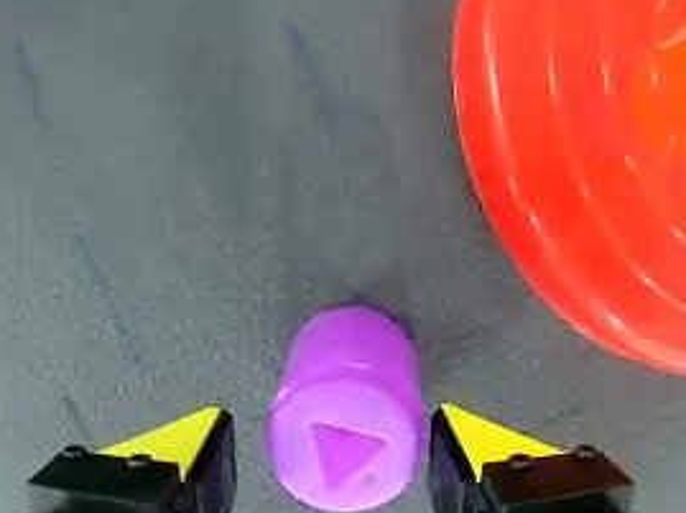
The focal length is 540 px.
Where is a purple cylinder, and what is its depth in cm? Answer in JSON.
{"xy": [343, 424], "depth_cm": 9.9}
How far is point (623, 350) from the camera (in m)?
0.132
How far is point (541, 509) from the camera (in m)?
0.068
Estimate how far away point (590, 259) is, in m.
0.127
